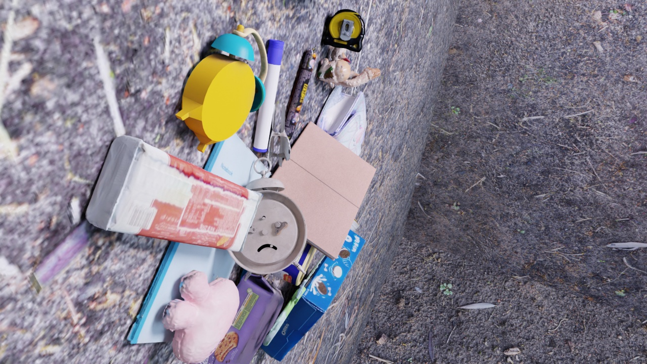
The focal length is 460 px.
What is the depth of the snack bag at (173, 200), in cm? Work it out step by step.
Opposite edges: (98, 176), (248, 231)
Physical span across the view ≈ 16.0 cm
Apparent span = sqrt((248 - 98)^2 + (231 - 176)^2) = 160 px
Distance from the camera = focal length * physical span / apparent span = 460 * 16.0 / 160 = 46.0 cm
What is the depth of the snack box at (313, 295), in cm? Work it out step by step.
Opposite edges: (358, 235), (270, 357)
Physical span across the view ≈ 30.6 cm
Apparent span = sqrt((358 - 270)^2 + (357 - 235)^2) = 150 px
Distance from the camera = focal length * physical span / apparent span = 460 * 30.6 / 150 = 93.8 cm
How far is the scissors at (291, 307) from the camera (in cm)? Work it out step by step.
Opposite edges: (320, 261), (264, 345)
Physical span across the view ≈ 15.0 cm
Apparent span = sqrt((320 - 264)^2 + (345 - 261)^2) = 101 px
Distance from the camera = focal length * physical span / apparent span = 460 * 15.0 / 101 = 68.3 cm
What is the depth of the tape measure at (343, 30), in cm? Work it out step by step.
Opposite edges: (324, 24), (365, 33)
Physical span across the view ≈ 6.5 cm
Apparent span = sqrt((365 - 324)^2 + (33 - 24)^2) = 42 px
Distance from the camera = focal length * physical span / apparent span = 460 * 6.5 / 42 = 71.2 cm
